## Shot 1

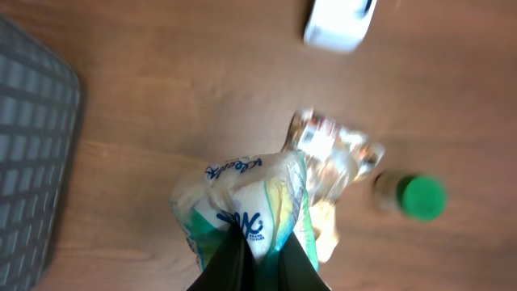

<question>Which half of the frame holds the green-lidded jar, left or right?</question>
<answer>right</answer>
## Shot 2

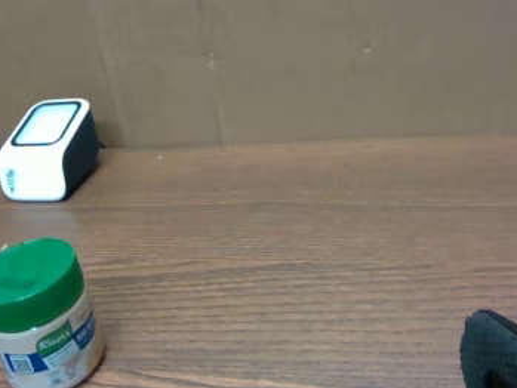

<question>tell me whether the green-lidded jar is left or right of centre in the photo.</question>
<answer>left</answer>
